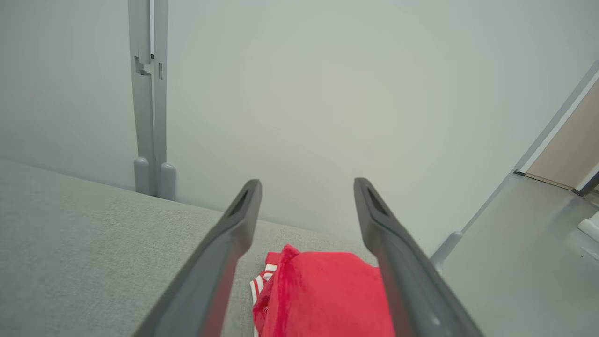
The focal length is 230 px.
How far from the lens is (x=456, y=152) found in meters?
0.629

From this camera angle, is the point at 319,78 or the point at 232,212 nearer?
the point at 232,212

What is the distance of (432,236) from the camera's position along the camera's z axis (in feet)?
2.565

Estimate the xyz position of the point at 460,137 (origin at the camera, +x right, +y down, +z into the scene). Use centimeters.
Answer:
(42.7, -8.2, 60.7)

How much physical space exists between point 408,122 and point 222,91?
1.531ft

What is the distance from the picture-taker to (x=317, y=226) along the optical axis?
2.477 feet

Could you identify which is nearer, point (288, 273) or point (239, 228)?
point (239, 228)

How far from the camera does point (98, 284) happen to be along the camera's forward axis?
226 millimetres

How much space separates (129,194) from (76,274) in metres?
0.150

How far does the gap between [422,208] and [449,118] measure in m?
0.292

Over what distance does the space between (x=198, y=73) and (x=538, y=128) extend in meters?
0.883

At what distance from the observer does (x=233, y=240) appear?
8.1 centimetres

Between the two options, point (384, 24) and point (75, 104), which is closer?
point (384, 24)

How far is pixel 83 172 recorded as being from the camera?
2.147 feet

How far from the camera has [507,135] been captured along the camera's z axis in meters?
0.603

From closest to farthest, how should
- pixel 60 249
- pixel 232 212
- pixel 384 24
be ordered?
pixel 232 212, pixel 60 249, pixel 384 24

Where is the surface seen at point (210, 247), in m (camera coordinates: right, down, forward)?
(-0.028, 0.025, 0.073)

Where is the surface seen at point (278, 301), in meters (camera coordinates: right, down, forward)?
(-0.019, 0.127, 0.219)

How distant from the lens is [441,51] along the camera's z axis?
50.5cm

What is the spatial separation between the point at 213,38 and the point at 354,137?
402 millimetres

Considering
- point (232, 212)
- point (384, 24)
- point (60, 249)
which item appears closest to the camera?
point (232, 212)

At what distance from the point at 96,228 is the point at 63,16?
1.683ft

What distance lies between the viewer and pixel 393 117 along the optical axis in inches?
22.83
